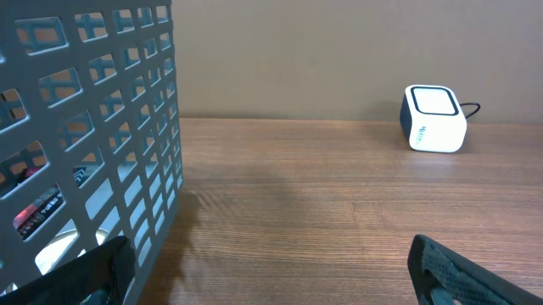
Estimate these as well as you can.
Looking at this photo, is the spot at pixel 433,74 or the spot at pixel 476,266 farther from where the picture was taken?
The spot at pixel 433,74, by depth.
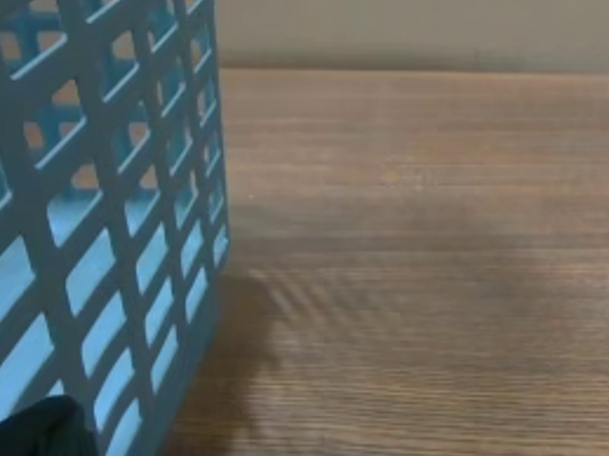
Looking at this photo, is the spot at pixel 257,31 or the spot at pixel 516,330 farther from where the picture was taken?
The spot at pixel 257,31, by depth.
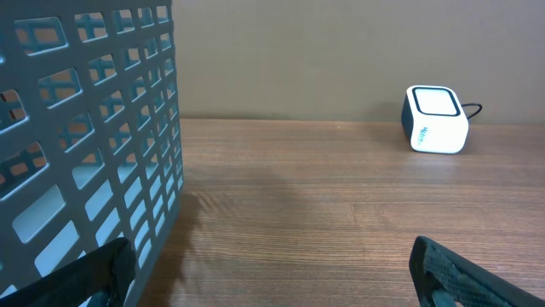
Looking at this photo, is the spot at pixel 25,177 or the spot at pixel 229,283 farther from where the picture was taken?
The spot at pixel 25,177, by depth.
